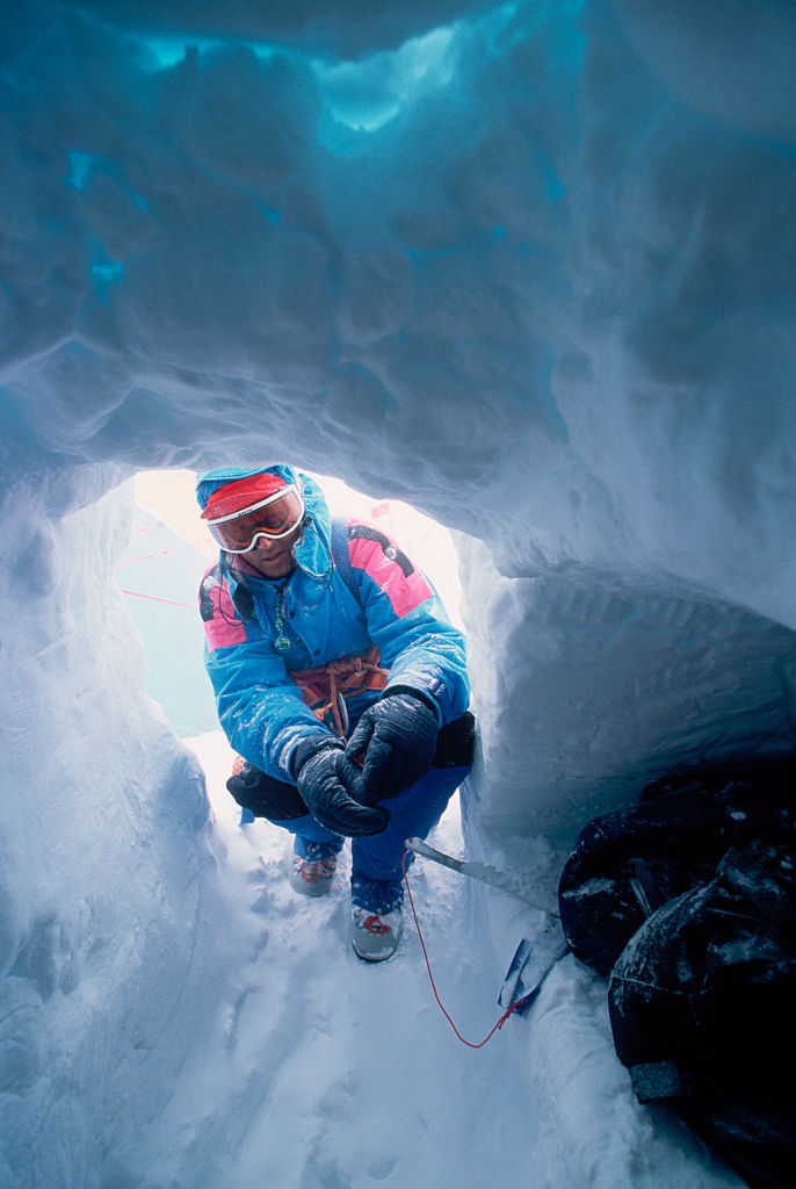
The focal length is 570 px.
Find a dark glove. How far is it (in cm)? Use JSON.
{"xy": [395, 743], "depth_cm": 105.7}
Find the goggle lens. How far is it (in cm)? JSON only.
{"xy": [259, 521], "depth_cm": 114.2}
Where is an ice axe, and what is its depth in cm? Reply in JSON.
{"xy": [527, 950], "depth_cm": 95.2}
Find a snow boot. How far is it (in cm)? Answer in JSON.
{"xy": [376, 917], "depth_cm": 124.8}
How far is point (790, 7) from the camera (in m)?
0.41
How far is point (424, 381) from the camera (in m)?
0.64
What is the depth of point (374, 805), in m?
1.06
